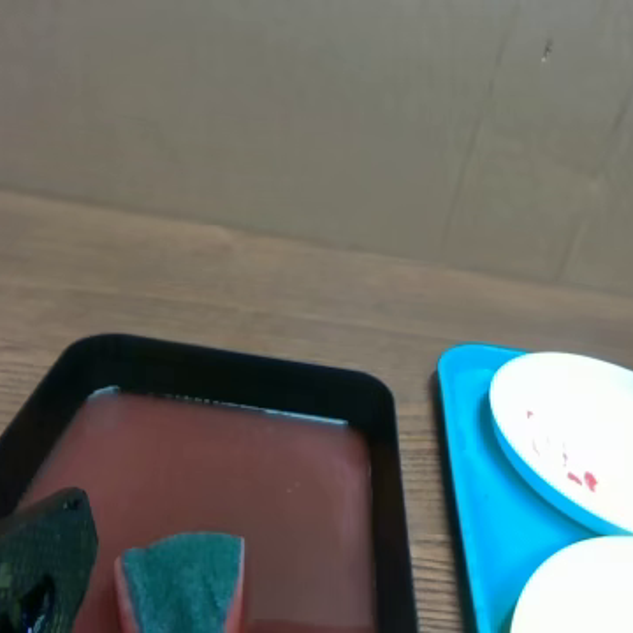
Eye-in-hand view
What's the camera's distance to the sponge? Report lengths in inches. Roughly 9.0 inches.
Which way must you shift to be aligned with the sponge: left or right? Left.
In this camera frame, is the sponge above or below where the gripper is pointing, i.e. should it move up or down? Down.
